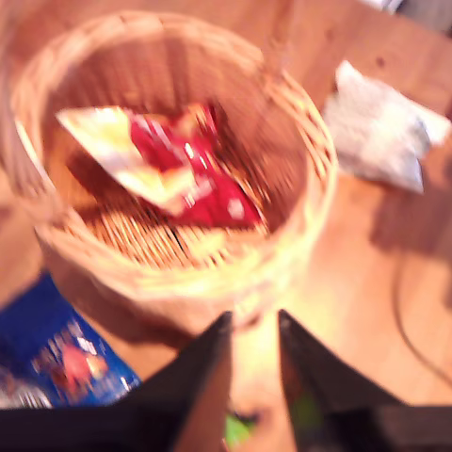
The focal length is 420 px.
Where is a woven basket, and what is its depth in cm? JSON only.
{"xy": [144, 61], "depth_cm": 31.0}
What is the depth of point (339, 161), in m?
0.38
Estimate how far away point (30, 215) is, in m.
0.21
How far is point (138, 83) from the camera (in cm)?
32.9
